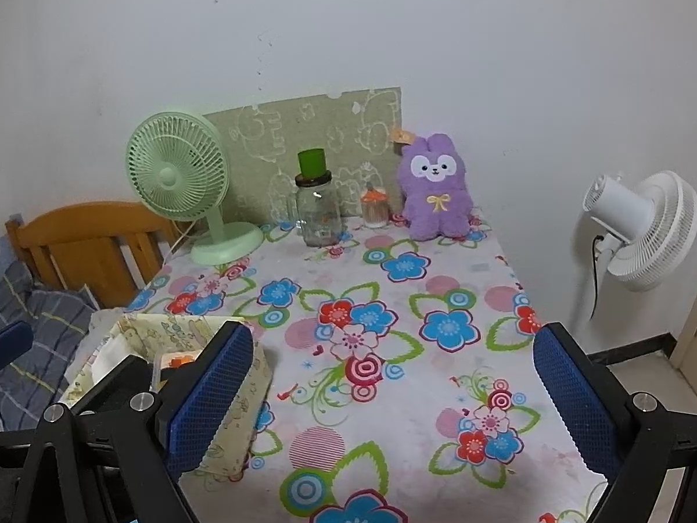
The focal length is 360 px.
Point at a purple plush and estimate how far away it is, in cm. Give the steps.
Pixel: (431, 172)
Opposite edges: (403, 191), (465, 183)
Size in the image = √((465 − 403)² + (191 − 183)²) = 63 px
Actual size ≈ 12.4 cm
Distance = focal length × actual size ÷ size in the image = 360 × 12.4 ÷ 63 = 70.9 cm
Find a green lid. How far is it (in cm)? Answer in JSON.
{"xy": [312, 161], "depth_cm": 64.3}
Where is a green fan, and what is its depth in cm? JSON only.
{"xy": [177, 159], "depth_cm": 52.7}
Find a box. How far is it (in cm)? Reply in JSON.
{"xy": [151, 335], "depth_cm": 36.7}
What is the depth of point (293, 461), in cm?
29.2
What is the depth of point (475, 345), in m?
0.425
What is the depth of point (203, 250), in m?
0.685
